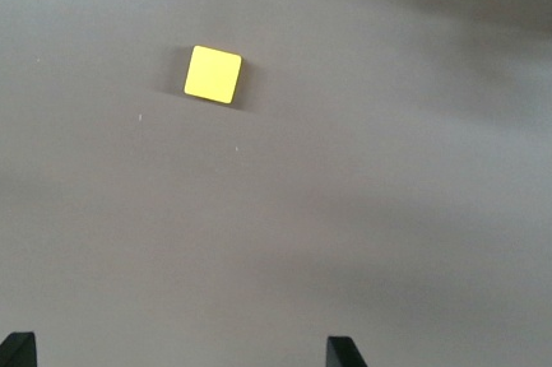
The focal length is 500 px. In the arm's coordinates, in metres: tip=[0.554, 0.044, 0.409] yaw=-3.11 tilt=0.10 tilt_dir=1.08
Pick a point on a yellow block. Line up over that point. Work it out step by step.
Yellow block: at (213, 68)
Where the gripper would land: (222, 149)
Error right in the image ≈ -0.007 m
Error up in the image ≈ 0.091 m
Image right, in the arm's axes = (cos(yaw), sin(yaw)) = (cos(-3.11), sin(-3.11)) = (-1.000, -0.032)
Image up, in the arm's axes = (-sin(yaw), cos(yaw)) = (0.032, -1.000)
Move = error right × image right + error up × image up = -0.007 × (-1.000, -0.032) + 0.091 × (0.032, -1.000) = (0.010, -0.091) m
Target = tip + move = (0.554, 0.044) + (0.010, -0.091) = (0.564, -0.047) m
Distance to move = √(0.010² + (-0.091)²) = 0.092 m
Lined up to begin with (within 0.02 m)? 0.092 ≥ 0.02, so no
